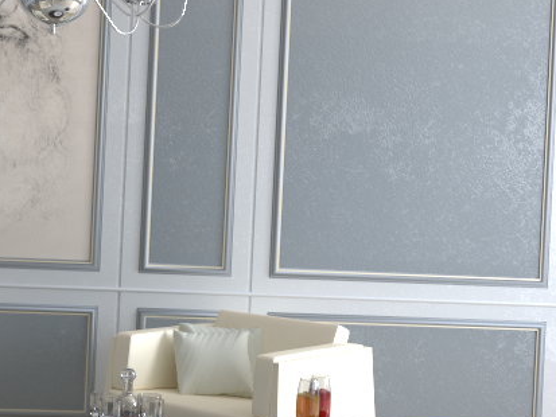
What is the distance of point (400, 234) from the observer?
5506mm

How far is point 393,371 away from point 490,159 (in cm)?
106

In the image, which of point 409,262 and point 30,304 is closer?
point 30,304

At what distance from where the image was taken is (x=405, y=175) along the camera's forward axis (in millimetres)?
5503

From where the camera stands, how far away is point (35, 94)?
5161 mm

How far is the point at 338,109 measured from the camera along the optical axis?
5.43 meters

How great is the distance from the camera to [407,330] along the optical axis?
553 cm

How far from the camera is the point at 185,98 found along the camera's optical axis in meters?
5.29

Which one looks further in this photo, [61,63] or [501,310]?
[501,310]

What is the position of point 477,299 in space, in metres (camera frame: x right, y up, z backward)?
(0.90, -0.41, -5.59)

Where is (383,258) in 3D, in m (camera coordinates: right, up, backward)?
(0.47, -0.23, -5.50)

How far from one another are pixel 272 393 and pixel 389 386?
1399 mm

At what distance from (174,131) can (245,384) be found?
1.22 meters

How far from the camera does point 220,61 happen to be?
17.5 ft

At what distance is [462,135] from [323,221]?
75cm

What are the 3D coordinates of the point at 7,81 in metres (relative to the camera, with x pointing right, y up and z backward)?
(-1.18, 0.56, -5.14)

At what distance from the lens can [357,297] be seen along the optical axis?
215 inches

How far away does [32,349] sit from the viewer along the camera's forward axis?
17.1 ft

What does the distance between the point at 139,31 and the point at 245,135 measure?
0.66 metres

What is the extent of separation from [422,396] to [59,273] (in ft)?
5.70
